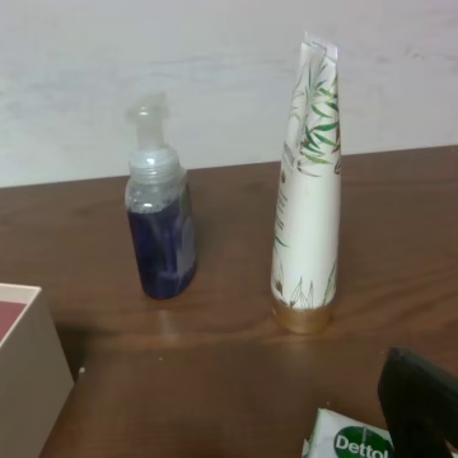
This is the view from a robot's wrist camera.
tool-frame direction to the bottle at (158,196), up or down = down
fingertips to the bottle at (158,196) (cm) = 24
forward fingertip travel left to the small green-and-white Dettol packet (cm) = 8
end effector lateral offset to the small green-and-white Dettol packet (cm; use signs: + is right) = +9
